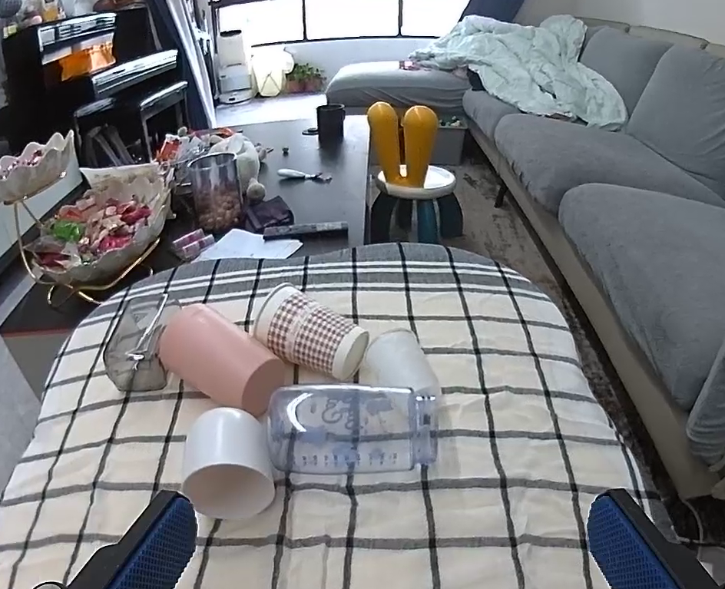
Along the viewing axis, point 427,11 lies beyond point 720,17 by 9 ft.
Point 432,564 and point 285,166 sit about 4 ft from each other.
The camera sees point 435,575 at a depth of 1 ft.
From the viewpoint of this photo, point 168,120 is 10 ft away.
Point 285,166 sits 4 ft from the camera.
